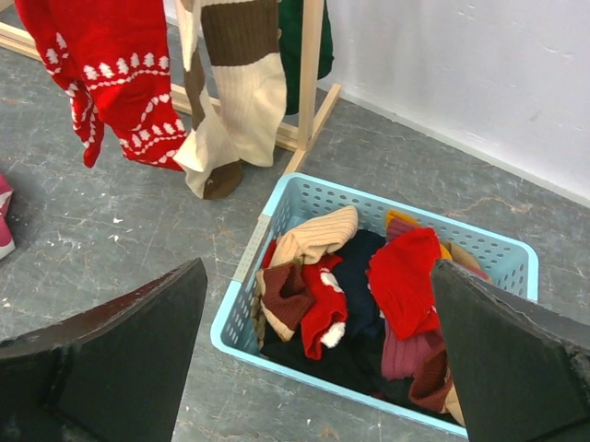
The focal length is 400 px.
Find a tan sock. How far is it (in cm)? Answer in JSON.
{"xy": [239, 20], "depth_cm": 35.5}
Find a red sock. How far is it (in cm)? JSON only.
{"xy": [113, 31], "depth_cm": 30.9}
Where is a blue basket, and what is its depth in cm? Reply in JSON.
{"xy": [306, 197], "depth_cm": 47.8}
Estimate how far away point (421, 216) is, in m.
0.448
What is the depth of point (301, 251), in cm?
42.3
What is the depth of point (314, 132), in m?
0.571
